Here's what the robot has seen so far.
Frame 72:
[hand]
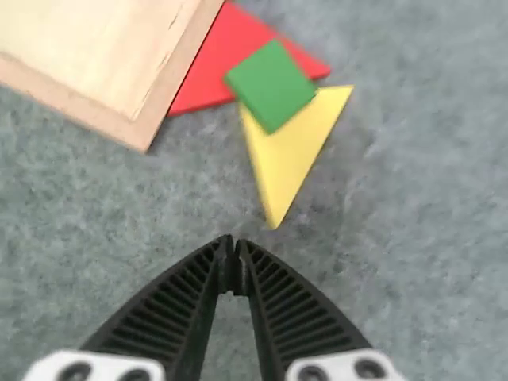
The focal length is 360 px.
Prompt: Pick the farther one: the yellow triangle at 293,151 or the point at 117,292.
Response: The yellow triangle at 293,151

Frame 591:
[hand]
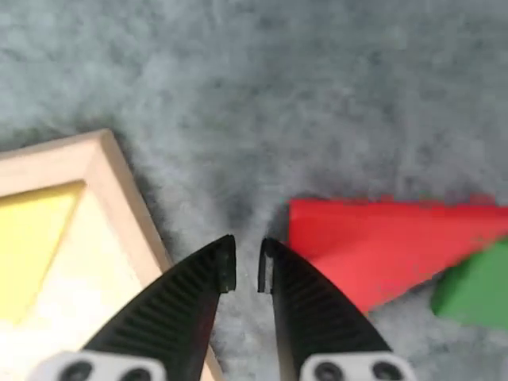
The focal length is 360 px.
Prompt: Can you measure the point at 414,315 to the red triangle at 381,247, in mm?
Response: 43 mm

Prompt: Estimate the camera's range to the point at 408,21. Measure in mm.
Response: 94 mm

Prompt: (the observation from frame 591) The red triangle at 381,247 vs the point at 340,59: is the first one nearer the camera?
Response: No

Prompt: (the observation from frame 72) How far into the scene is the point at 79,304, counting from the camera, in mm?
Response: 152 mm

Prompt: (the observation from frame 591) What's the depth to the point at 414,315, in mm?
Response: 143 mm

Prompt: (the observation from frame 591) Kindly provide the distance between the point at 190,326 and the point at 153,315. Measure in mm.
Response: 10 mm

